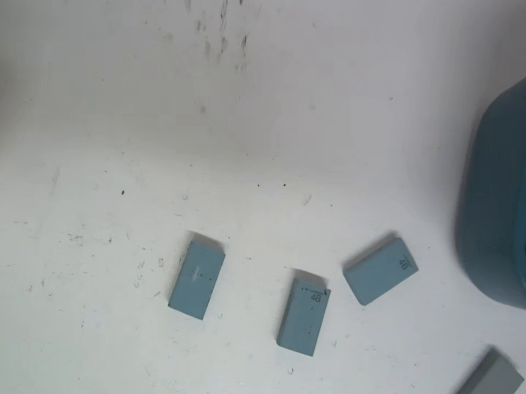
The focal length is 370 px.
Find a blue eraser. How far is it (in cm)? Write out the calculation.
Position in the image: (387, 267)
Edges: (351, 289), (409, 252)
Span in the image = √((409 - 351)² + (289 - 252)²) = 69 px
Physical span ≈ 4.6 cm
Distance from the camera = focal length · physical span / span in the image = 370 · 4.6 / 69 = 24.7 cm
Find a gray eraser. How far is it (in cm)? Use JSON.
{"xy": [493, 381], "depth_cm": 25.3}
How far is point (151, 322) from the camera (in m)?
0.250
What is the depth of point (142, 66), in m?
0.252
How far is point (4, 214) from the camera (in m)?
0.246
